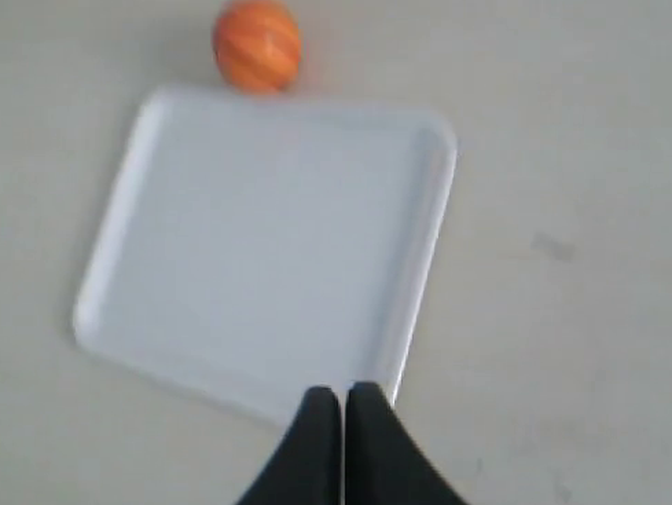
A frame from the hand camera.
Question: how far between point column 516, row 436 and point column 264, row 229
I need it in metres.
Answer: about 0.213 metres

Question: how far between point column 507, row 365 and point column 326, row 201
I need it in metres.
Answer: about 0.160 metres

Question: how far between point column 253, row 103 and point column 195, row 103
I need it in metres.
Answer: about 0.054 metres

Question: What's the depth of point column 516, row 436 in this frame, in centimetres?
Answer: about 36.5 centimetres

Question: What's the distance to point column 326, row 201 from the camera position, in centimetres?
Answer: about 45.3 centimetres

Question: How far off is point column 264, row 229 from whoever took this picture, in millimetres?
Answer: about 469 millimetres

